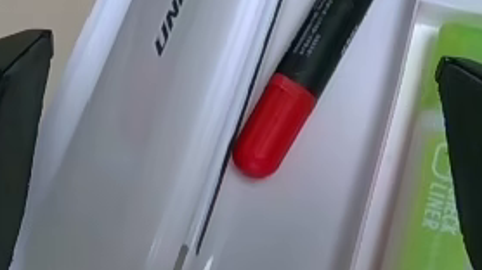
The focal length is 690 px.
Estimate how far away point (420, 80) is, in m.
0.237
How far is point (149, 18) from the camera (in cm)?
18.2
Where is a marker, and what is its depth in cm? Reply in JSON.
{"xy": [290, 97], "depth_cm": 22.6}
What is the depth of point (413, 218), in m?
0.208
